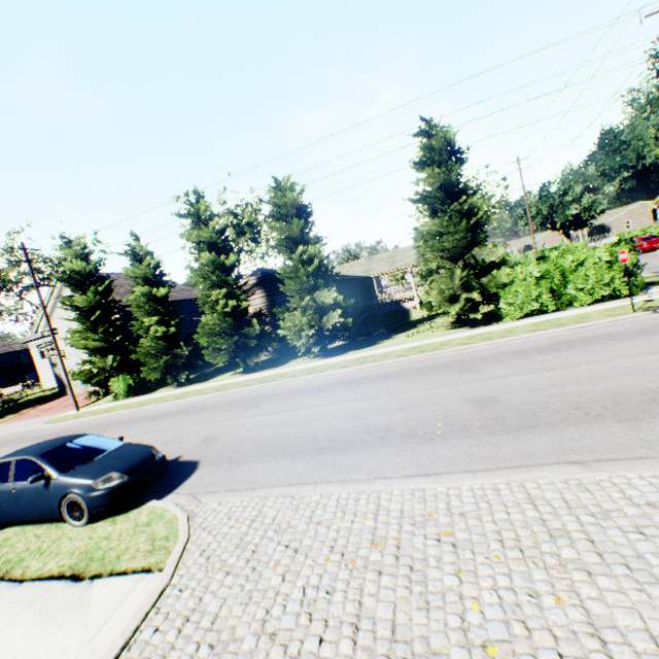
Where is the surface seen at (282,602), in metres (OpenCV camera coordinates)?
(-0.55, 3.19, 3.85)

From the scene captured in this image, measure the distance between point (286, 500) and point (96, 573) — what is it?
3074 millimetres

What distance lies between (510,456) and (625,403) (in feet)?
9.18

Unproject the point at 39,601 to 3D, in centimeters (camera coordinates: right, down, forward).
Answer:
(-426, 400, 484)

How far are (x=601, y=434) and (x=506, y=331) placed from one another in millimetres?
9395

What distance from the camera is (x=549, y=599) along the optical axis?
314 cm

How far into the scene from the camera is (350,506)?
530cm

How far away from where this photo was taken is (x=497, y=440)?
6.14 metres

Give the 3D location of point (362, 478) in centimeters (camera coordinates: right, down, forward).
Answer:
(61, 271, 600)

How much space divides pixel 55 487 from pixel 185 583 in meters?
4.36

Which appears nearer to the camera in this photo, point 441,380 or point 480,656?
point 480,656

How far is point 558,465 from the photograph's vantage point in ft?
16.4

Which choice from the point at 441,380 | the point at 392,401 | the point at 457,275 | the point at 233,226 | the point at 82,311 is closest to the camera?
the point at 392,401

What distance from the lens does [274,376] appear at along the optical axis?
57.2ft

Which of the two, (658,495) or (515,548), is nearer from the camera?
(515,548)

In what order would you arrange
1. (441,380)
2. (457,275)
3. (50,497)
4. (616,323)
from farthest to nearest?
1. (457,275)
2. (616,323)
3. (441,380)
4. (50,497)

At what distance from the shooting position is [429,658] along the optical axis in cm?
293

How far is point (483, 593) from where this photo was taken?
3.35m

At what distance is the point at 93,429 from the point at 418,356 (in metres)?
16.0

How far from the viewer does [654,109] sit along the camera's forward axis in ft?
233

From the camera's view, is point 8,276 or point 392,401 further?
point 8,276

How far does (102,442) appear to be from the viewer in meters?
8.20

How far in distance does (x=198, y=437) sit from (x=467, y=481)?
876cm
